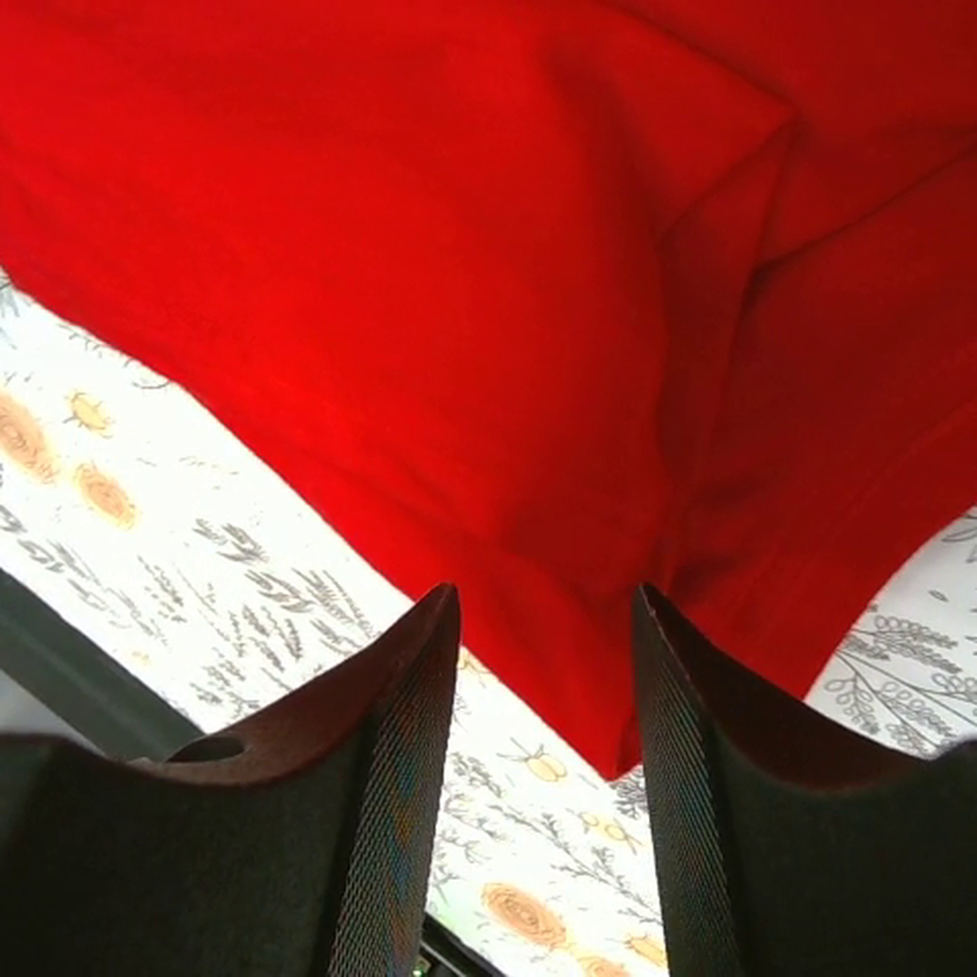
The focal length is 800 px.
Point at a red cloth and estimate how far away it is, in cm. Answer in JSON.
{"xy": [593, 300], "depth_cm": 12.2}
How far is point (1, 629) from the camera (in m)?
0.405
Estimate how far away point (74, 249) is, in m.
0.170
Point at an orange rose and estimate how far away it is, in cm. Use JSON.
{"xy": [520, 910], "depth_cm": 31.2}
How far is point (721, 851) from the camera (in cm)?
6.9
